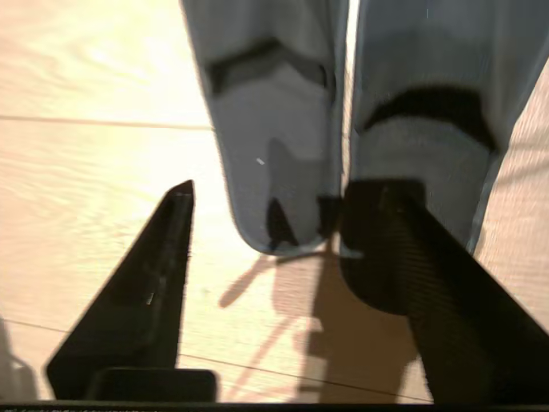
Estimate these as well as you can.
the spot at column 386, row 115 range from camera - 9 in.
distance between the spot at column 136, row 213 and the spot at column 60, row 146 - 3 in.
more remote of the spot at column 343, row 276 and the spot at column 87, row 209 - The spot at column 87, row 209.
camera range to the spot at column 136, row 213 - 12 in.
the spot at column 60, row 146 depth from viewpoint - 12 in.
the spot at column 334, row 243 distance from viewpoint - 11 in.
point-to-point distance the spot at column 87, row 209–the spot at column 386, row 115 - 10 in.
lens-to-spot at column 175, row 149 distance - 11 in.
